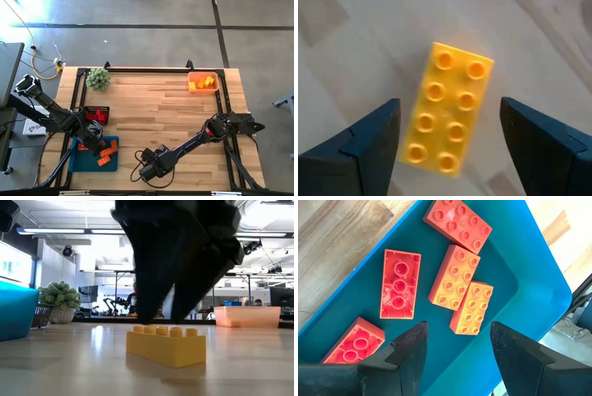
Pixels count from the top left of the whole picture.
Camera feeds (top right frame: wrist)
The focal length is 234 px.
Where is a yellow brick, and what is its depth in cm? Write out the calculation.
Location: (447, 93)
Edge pixels: (427, 169), (464, 50)
Span in pixels = √((464 − 427)² + (169 − 50)²) = 125 px
Actual span ≈ 6.0 cm
Distance from the camera = focal length × actual span ÷ span in pixels = 234 × 6.0 ÷ 125 = 11.2 cm
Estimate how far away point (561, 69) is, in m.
0.135
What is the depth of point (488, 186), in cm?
13.5
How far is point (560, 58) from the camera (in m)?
0.135
